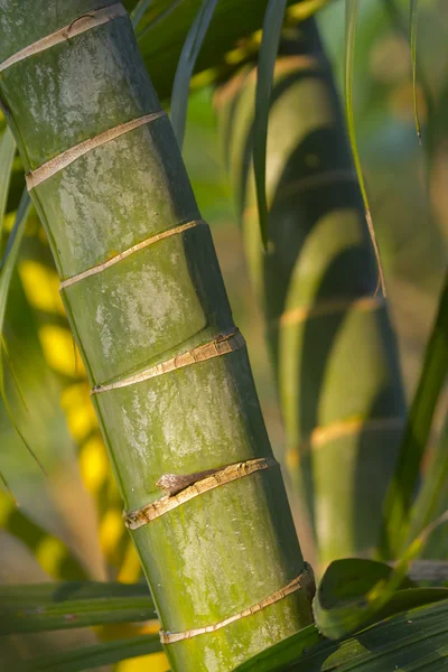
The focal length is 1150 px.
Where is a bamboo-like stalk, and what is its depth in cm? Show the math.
Location: (319, 298)
Endpoints: (288, 34), (364, 553)
Apparent size = √((364 - 288)² + (553 - 34)²) = 525 px
Actual size ≈ 40.1 cm
Depth = focal length × actual size / apparent size = 1150 × 40.1 / 525 = 87.8 cm
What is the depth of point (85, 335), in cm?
56.0
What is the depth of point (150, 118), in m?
0.56
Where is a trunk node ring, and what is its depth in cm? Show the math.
Location: (266, 603)
Endpoints: (162, 643), (314, 579)
Apparent size = √((314 - 162)² + (643 - 579)²) = 165 px
Actual size ≈ 8.1 cm
Depth = focal length × actual size / apparent size = 1150 × 8.1 / 165 = 56.5 cm
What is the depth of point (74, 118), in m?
0.55
